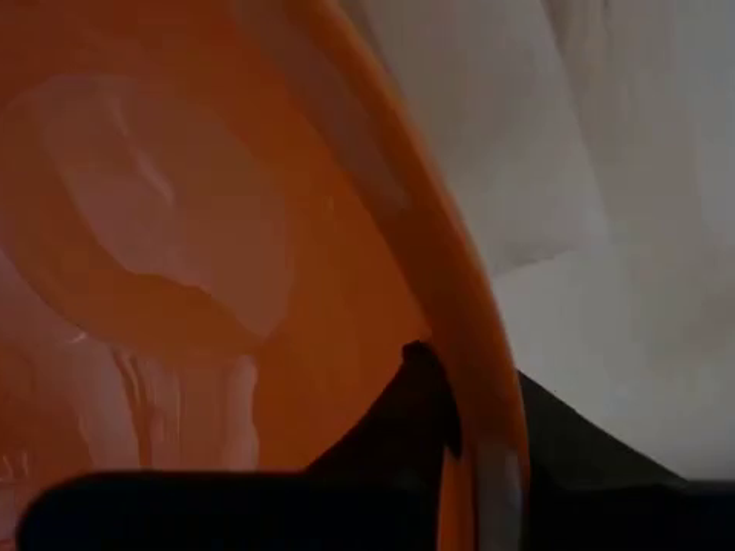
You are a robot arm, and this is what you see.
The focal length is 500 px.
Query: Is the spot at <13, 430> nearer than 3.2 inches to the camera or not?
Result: No
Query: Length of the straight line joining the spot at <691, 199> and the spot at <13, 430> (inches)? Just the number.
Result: 8.4
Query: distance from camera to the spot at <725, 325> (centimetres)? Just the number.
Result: 15.9
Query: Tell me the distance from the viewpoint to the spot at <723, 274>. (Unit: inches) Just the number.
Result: 5.9
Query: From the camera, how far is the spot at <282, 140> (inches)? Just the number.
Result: 5.0
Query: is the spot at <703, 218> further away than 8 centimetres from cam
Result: Yes
